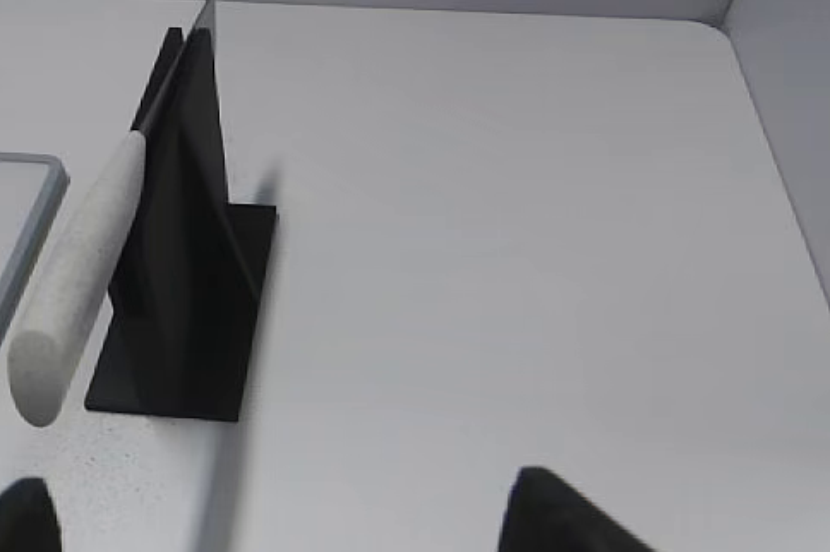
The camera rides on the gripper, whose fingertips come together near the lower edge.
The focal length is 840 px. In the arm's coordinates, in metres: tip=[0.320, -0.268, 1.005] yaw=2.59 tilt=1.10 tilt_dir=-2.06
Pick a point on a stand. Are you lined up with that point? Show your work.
Stand: pixel (191, 278)
Going straight down, the gripper lands: below the picture
Error right in the picture ≈ -0.063 m
Error up in the picture ≈ 0.241 m
Picture right, in the arm's axes = (cos(yaw), sin(yaw)) = (cos(2.59), sin(2.59)) = (-0.852, 0.524)
Picture up, in the arm's axes = (-sin(yaw), cos(yaw)) = (-0.524, -0.852)
Move = error right × picture right + error up × picture up = -0.063 × (-0.852, 0.524) + 0.241 × (-0.524, -0.852) = (-0.073, -0.238) m
New position = tip + move = (0.320, -0.268) + (-0.073, -0.238) = (0.247, -0.506) m
Length of the move = √((-0.073)² + (-0.238)²) = 0.249 m
Lined up (within 0.02 m)? 0.249 ≥ 0.02, so no
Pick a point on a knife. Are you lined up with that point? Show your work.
Knife: pixel (76, 270)
Going straight down, the gripper lands: below the picture
Error right in the picture ≈ -0.077 m
Error up in the picture ≈ 0.145 m
Picture right, in the arm's axes = (cos(yaw), sin(yaw)) = (cos(2.59), sin(2.59)) = (-0.852, 0.524)
Picture up, in the arm's axes = (-sin(yaw), cos(yaw)) = (-0.524, -0.852)
Move = error right × picture right + error up × picture up = -0.077 × (-0.852, 0.524) + 0.145 × (-0.524, -0.852) = (-0.010, -0.164) m
New position = tip + move = (0.320, -0.268) + (-0.010, -0.164) = (0.310, -0.432) m
Length of the move = √((-0.010)² + (-0.164)²) = 0.164 m
Lined up (within 0.02 m)? 0.164 ≥ 0.02, so no
